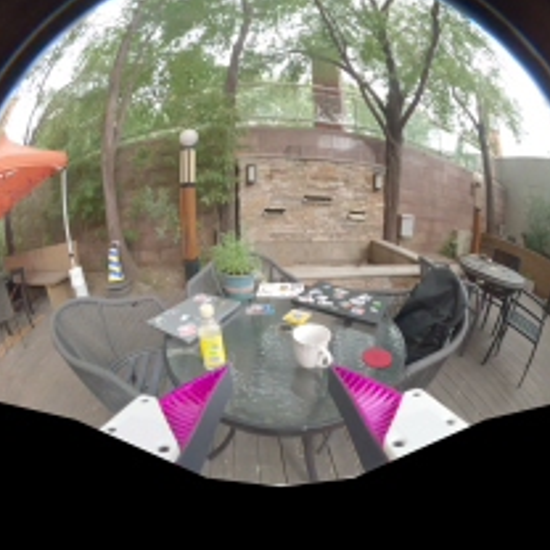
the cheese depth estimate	Cheese not found.
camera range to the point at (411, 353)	2.6 ft.
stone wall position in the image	(315, 207)
